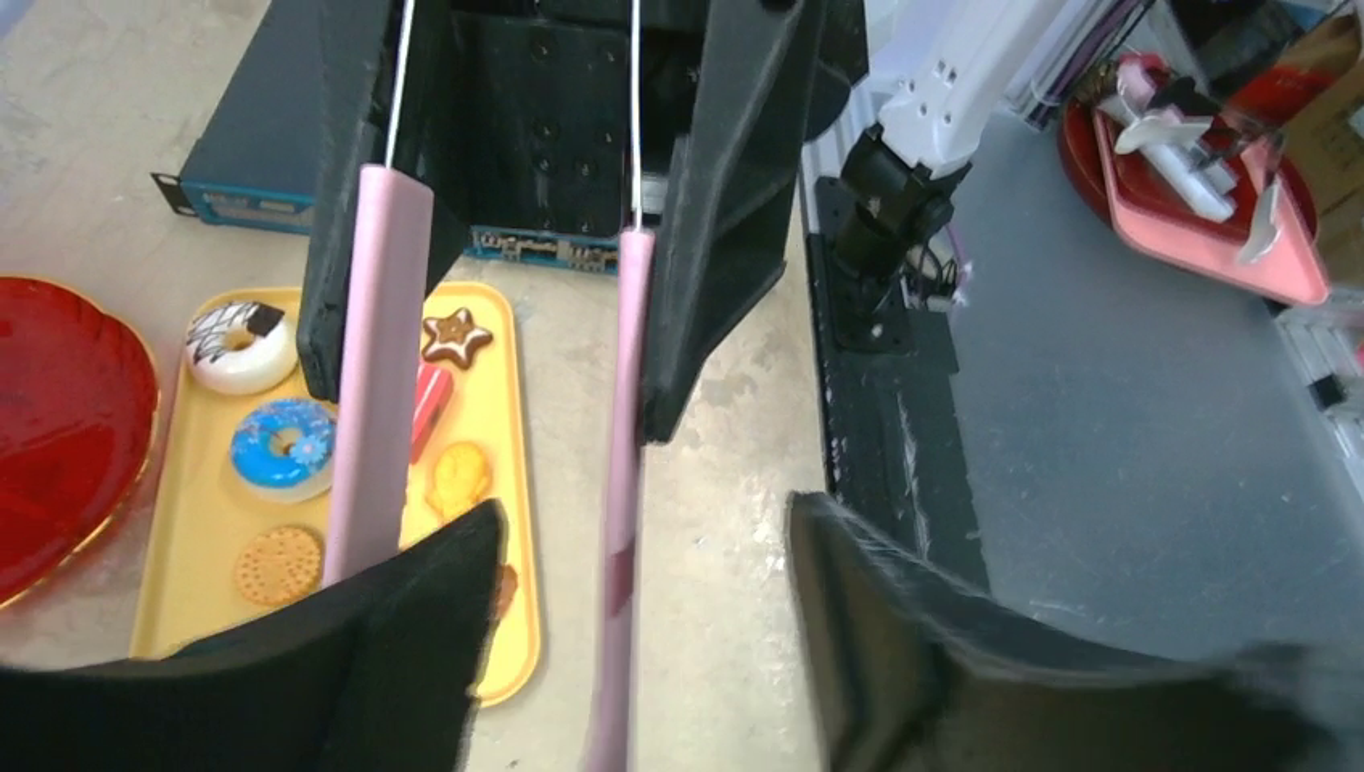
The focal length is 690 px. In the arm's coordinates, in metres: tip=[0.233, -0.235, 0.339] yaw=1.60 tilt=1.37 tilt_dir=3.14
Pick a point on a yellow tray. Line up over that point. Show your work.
Yellow tray: at (211, 513)
Going straight down, the gripper lands at: (655, 509)
Offset right in the picture: about -0.247 m
Offset up in the picture: about 0.102 m
Picture right, in the arm's axes = (cos(yaw), sin(yaw)) = (cos(1.60), sin(1.60)) = (-0.029, 1.000)
Picture up, in the arm's axes = (-sin(yaw), cos(yaw)) = (-1.000, -0.029)
Move = offset right * picture right + offset up * picture up = -0.247 * (-0.029, 1.000) + 0.102 * (-1.000, -0.029) = (-0.095, -0.250) m
Goal = tip + move = (0.233, -0.235) + (-0.095, -0.250) = (0.138, -0.485) m
Length of the move = sqrt((-0.095)^2 + (-0.250)^2) = 0.267 m
Lined up already (within 0.02 m)? 0.267 >= 0.02, so no
